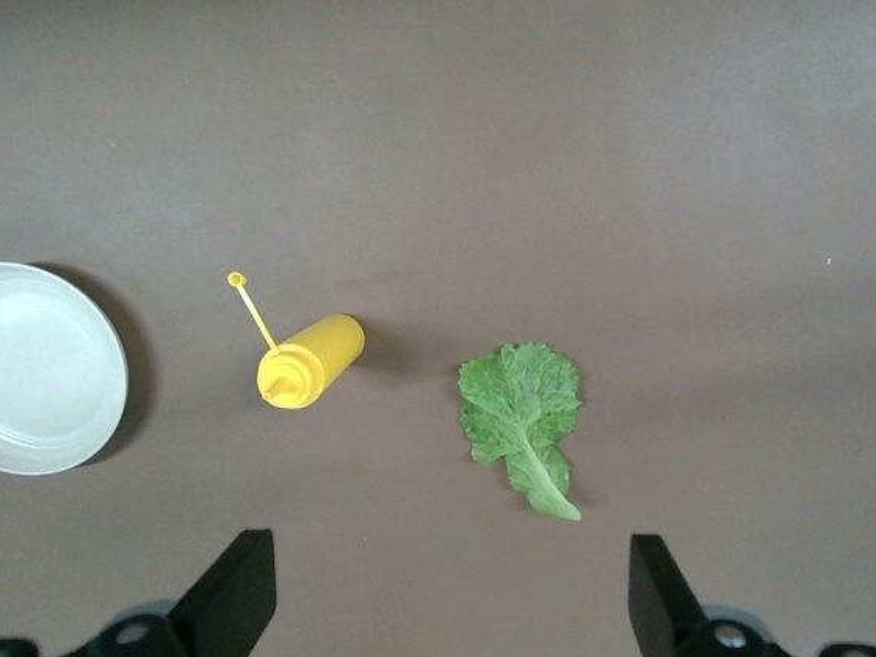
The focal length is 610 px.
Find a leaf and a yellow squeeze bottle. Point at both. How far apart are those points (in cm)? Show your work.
Leaf: at (519, 388), depth ~ 55.1 cm
Yellow squeeze bottle: at (303, 364), depth ~ 41.6 cm
Difference across the image ~ 15.6 cm
Depth difference = 55.1 - 41.6 = 13.5 cm
Distance = sqrt(difference across the image**2 + depth difference**2) = sqrt(15.6**2 + 13.5**2) = 20.6 cm
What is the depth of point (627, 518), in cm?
59.3
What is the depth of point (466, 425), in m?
0.573
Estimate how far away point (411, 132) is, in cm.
53.0
